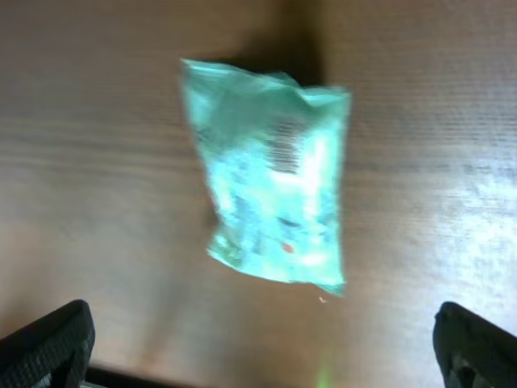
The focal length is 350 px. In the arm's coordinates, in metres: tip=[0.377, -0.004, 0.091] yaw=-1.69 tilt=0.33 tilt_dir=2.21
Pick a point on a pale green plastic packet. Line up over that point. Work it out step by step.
Pale green plastic packet: at (268, 124)
Where the gripper would land: (299, 183)
Error right in the picture ≈ -0.014 m
Error up in the picture ≈ 0.024 m
Picture right, in the arm's axes = (cos(yaw), sin(yaw)) = (cos(-1.69), sin(-1.69)) = (-0.119, -0.993)
Picture up, in the arm's axes = (-sin(yaw), cos(yaw)) = (0.993, -0.119)
Move = error right × picture right + error up × picture up = -0.014 × (-0.119, -0.993) + 0.024 × (0.993, -0.119) = (0.025, 0.011) m
Target = tip + move = (0.377, -0.004) + (0.025, 0.011) = (0.402, 0.007) m
Distance to move = √(0.025² + 0.011²) = 0.027 m
Lined up before moving (within 0.02 m)? 0.027 ≥ 0.02, so no
